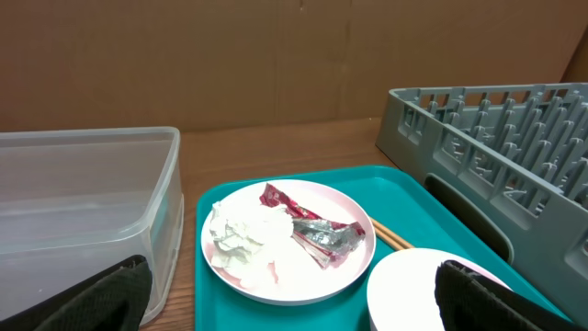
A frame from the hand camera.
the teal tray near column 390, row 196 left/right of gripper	right
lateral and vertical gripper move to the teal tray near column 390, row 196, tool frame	right: 135 mm, then down: 151 mm
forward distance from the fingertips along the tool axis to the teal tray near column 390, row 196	289 mm
